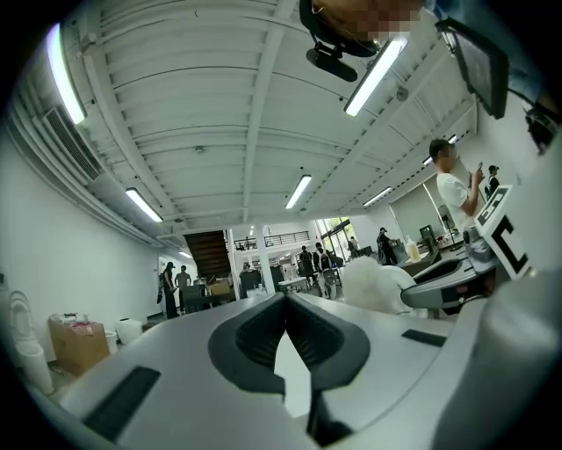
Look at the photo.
Can you estimate how far the surface at (183, 227) is from the surface at (368, 214)? ~7.12 m
What's the z-distance of the surface at (280, 174) from the camera? ~2.53 m
How far from the camera would you say the surface at (218, 285) is? ~2.96 m
So how far is the surface at (280, 174) from the surface at (260, 185)? ~0.49 m
Work out which of the surface at (260, 185) and the surface at (241, 281) is closer to the camera. the surface at (260, 185)
Estimate the camera's range to the surface at (368, 214). ~5.56 m
